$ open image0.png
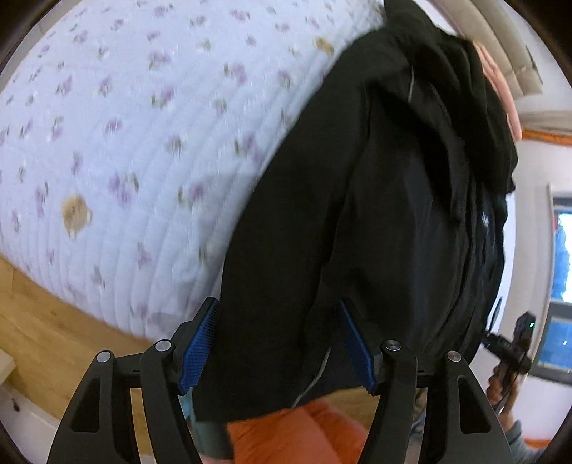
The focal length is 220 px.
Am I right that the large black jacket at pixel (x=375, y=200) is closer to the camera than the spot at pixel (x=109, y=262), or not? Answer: No
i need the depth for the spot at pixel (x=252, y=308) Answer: 0.113 metres
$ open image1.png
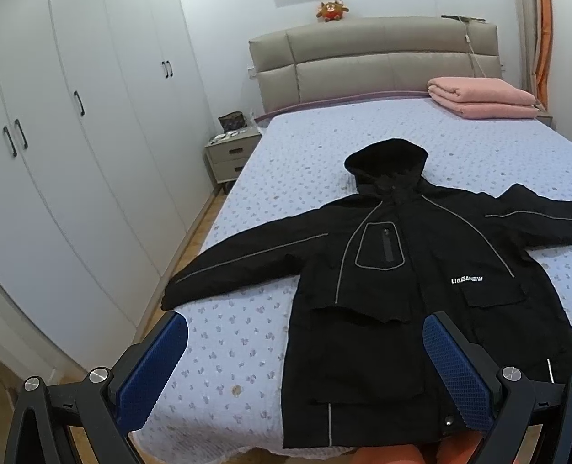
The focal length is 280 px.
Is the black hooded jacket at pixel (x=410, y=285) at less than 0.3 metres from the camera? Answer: No
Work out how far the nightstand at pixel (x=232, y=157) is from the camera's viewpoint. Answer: 2.189 metres
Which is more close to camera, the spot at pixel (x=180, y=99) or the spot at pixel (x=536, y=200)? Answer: The spot at pixel (x=536, y=200)
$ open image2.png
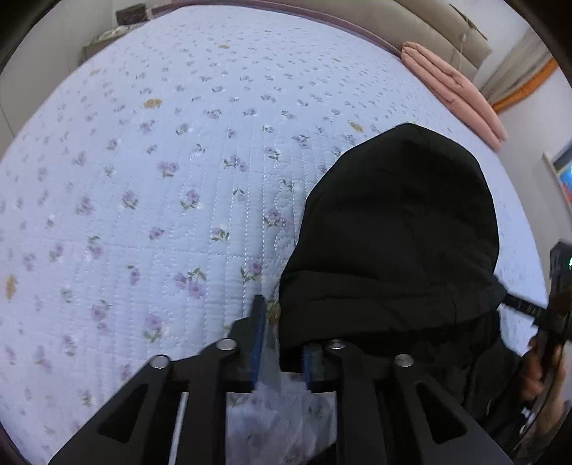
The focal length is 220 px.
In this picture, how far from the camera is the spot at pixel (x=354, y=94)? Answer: 0.273 metres
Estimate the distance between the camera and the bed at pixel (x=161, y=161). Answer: 0.138 metres
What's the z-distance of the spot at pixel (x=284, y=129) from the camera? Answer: 0.186 metres
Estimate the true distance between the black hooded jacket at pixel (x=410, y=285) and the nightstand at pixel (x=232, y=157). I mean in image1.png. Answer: 1.941 metres
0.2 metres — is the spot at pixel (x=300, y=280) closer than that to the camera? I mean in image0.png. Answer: Yes
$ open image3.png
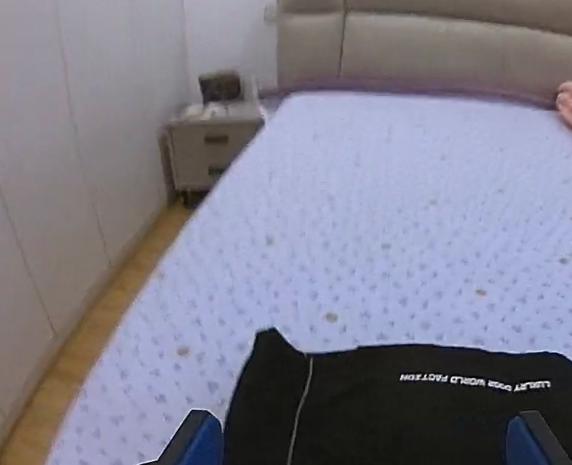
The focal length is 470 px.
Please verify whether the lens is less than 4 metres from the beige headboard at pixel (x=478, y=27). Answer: Yes
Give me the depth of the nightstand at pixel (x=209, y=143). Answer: 2.217 metres
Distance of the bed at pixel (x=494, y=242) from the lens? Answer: 0.909 metres
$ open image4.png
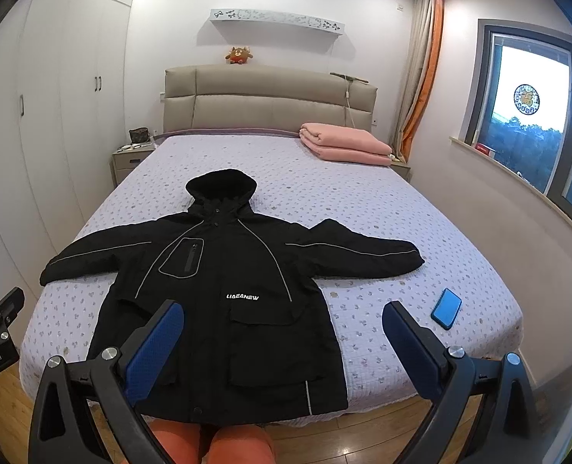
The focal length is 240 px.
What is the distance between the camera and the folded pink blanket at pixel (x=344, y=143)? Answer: 1.551 metres
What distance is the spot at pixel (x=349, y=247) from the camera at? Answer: 0.762 metres
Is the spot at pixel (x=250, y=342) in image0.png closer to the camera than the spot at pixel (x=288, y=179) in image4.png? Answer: Yes
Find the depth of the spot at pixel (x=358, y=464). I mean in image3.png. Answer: 0.427 metres
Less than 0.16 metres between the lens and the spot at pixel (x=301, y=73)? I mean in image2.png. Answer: No
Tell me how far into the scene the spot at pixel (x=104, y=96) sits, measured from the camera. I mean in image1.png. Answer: 1.150 metres
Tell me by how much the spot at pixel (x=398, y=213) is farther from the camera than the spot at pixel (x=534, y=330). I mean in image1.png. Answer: 0.383 metres
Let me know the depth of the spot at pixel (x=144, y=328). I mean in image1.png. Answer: 1.322 metres
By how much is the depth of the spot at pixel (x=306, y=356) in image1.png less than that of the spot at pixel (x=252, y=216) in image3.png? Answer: 0.618 metres
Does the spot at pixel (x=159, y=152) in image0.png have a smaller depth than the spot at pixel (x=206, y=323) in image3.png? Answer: Yes
